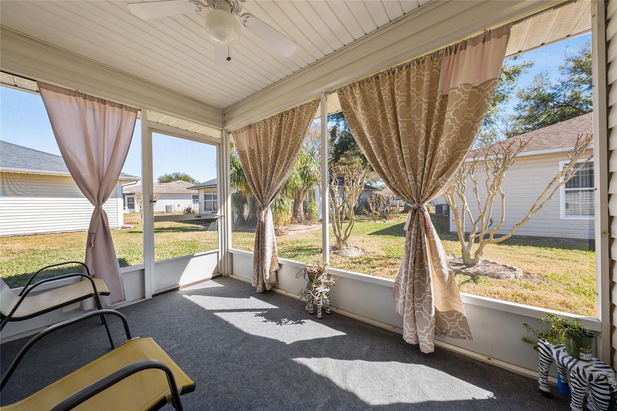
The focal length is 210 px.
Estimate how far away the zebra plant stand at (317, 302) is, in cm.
203.5
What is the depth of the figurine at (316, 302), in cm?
203.5
